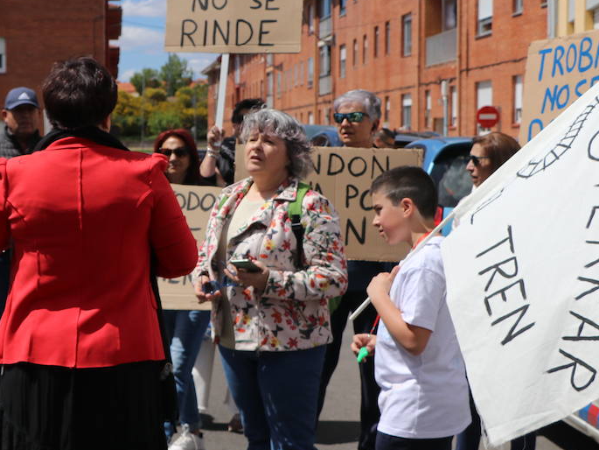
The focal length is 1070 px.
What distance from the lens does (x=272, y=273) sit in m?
4.35

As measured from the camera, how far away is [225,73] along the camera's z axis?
7.00 metres

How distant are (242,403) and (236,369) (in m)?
0.15

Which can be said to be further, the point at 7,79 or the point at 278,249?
the point at 7,79

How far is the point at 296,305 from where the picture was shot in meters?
4.43

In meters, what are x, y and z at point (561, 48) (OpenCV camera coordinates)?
(1.53, -1.03, 6.40)

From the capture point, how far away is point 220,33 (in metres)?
7.31

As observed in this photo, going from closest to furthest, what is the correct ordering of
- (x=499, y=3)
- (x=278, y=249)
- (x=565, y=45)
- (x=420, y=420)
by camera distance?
(x=420, y=420), (x=278, y=249), (x=565, y=45), (x=499, y=3)

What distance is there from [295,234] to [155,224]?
1161 mm

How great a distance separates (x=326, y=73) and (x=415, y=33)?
1529 centimetres

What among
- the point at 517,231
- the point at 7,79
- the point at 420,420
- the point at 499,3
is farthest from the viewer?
the point at 7,79

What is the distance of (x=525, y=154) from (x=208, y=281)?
1.77 meters

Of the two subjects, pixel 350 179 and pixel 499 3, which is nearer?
pixel 350 179

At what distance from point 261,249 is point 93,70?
4.30 feet

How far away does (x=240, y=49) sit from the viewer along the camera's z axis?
745cm

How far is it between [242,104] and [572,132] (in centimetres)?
404

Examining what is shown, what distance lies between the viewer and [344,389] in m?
8.21

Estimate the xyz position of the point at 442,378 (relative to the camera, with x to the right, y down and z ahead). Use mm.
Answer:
(497, 535, 3842)

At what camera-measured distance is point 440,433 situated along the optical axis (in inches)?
149

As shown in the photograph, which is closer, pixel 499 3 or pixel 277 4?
pixel 277 4

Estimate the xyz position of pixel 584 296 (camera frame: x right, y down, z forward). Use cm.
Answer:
(74, 18, 287)

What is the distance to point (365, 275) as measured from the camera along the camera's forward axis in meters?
6.10

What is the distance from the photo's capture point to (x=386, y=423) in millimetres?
3814
